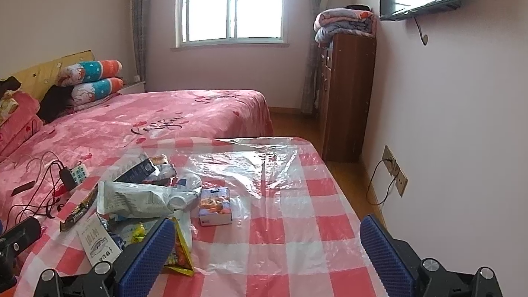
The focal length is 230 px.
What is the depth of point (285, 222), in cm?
36.2
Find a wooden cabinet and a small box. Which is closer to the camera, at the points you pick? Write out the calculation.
Wooden cabinet: at (346, 94), depth ~ 150.4 cm
Small box: at (215, 206), depth ~ 36.0 cm
Comparison: 36.0 < 150.4
Answer: small box
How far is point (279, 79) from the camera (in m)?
2.608
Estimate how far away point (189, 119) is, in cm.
110.3
